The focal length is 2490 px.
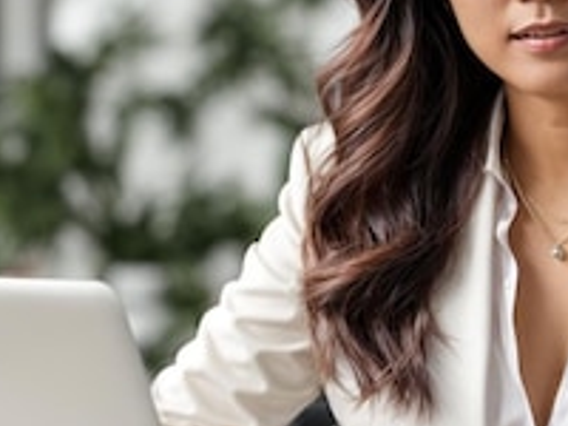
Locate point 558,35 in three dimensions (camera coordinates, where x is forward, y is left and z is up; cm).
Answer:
(231, -25, 16)

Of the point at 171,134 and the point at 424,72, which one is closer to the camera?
the point at 424,72

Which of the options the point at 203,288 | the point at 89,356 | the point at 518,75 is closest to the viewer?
the point at 89,356

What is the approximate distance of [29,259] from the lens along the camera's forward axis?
8.17 metres

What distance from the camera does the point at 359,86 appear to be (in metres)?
2.58

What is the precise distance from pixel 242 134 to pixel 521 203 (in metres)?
11.4

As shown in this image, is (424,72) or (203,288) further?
(203,288)

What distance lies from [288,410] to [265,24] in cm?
697

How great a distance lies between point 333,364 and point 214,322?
145 millimetres

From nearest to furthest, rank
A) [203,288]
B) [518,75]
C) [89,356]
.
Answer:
[89,356], [518,75], [203,288]

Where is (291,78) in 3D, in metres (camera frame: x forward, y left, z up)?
(9.42, -0.03, 0.51)

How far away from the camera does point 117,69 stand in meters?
8.94

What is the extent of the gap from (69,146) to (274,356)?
5707 millimetres

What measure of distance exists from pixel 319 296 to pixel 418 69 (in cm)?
27

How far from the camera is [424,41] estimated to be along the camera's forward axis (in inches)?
100

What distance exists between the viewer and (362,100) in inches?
101

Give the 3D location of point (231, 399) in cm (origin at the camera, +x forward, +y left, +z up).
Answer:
(248, 5, -18)

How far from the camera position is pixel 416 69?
8.30 ft

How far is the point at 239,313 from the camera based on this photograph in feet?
8.15

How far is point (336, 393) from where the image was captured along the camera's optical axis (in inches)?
96.2

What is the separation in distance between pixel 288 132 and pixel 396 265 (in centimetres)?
709

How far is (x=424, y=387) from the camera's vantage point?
7.77 ft
